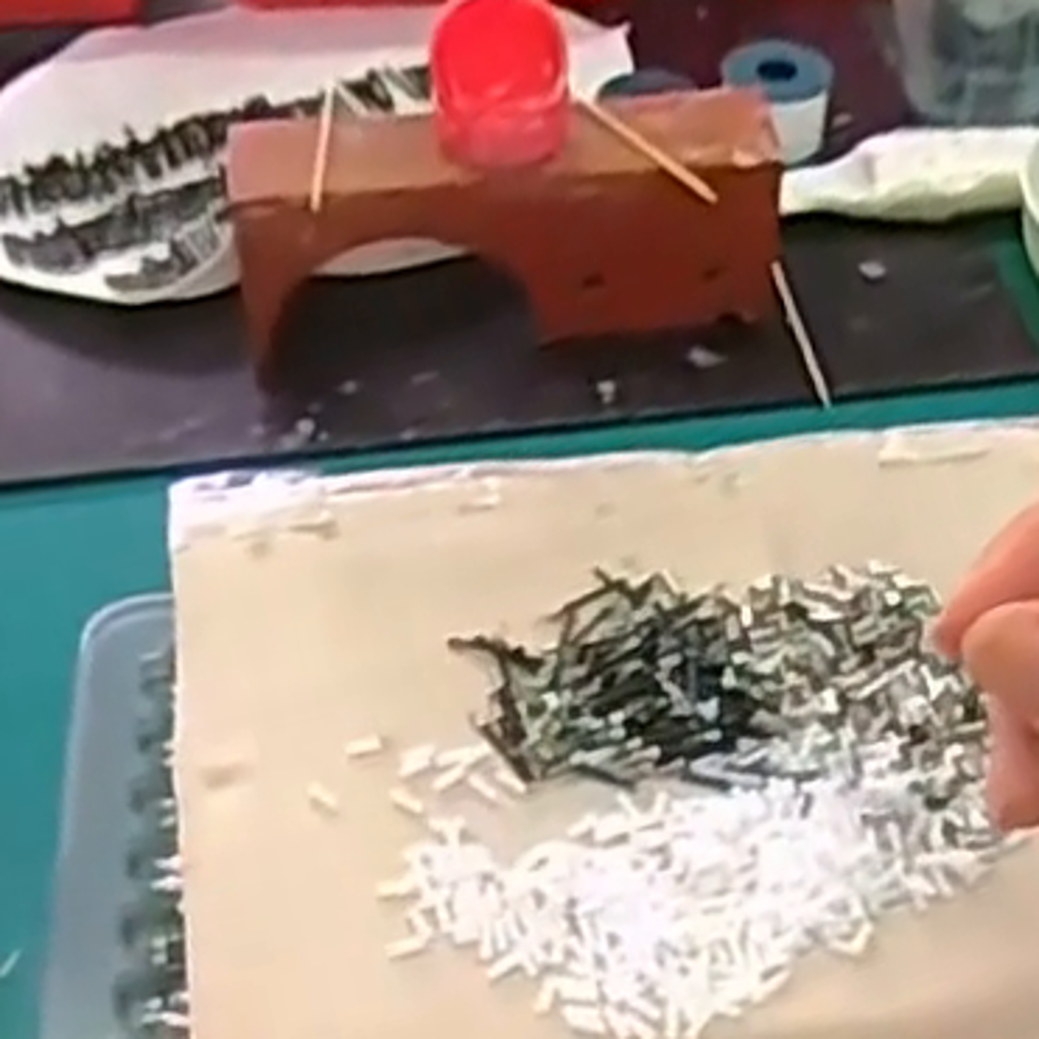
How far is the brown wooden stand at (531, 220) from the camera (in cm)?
45.2
